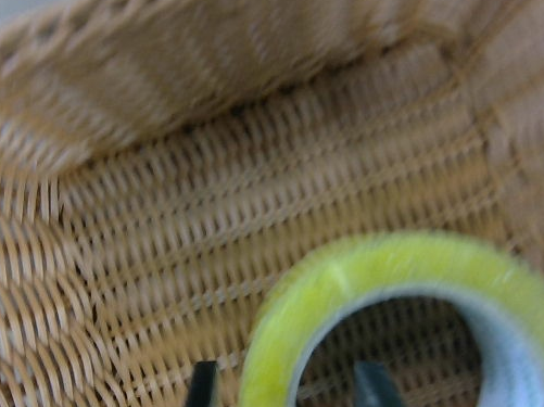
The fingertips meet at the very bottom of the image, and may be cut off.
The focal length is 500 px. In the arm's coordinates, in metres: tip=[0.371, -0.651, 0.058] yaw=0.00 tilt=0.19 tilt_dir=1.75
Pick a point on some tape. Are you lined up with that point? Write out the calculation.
Tape: at (530, 339)
Where the gripper would land: (285, 384)
Gap right in the picture ≈ 0.085 m
Gap up in the picture ≈ 0.012 m
Picture right, in the arm's axes = (cos(yaw), sin(yaw)) = (cos(0.00), sin(0.00)) = (1.000, 0.000)
Picture up, in the arm's axes = (-sin(yaw), cos(yaw)) = (0.000, 1.000)
Move = gap right × picture right + gap up × picture up = 0.085 × (1.000, 0.000) + 0.012 × (0.000, 1.000) = (0.085, 0.012) m
Goal = tip + move = (0.371, -0.651) + (0.085, 0.012) = (0.456, -0.639) m
Distance to move = √(0.085² + 0.012²) = 0.086 m
Lined up (within 0.02 m)? 0.086 ≥ 0.02, so no
